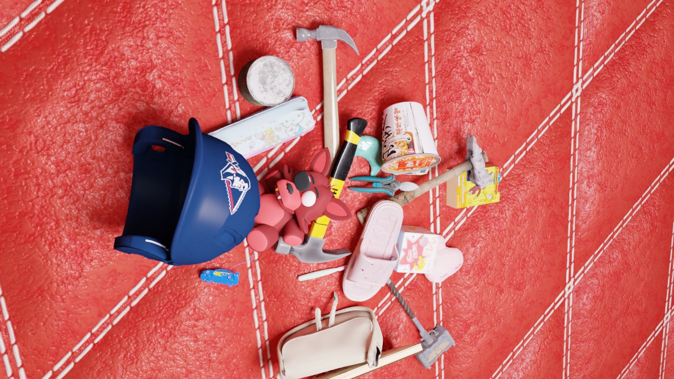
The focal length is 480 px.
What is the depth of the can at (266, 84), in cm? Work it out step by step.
Opposite edges: (237, 80), (294, 80)
Physical span across the line of sight ≈ 10.6 cm
Apparent span = 294 − 237 = 57 px
Depth = focal length × physical span / apparent span = 480 × 10.6 / 57 = 89.3 cm
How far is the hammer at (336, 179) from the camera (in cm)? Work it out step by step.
Opposite edges: (364, 119), (284, 254)
Physical span across the line of sight ≈ 32.5 cm
Apparent span = √((364 − 284)² + (254 − 119)²) = 157 px
Depth = focal length × physical span / apparent span = 480 × 32.5 / 157 = 99.4 cm
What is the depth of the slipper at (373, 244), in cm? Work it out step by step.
Opposite edges: (396, 202), (355, 301)
Physical span across the line of sight ≈ 23.0 cm
Apparent span = √((396 − 355)² + (301 − 202)²) = 107 px
Depth = focal length × physical span / apparent span = 480 × 23.0 / 107 = 103.2 cm
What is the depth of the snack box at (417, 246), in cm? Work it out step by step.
Opposite edges: (419, 226), (414, 273)
Physical span across the line of sight ≈ 10.7 cm
Apparent span = √((419 − 414)² + (273 − 226)²) = 47 px
Depth = focal length × physical span / apparent span = 480 × 10.7 / 47 = 109.3 cm
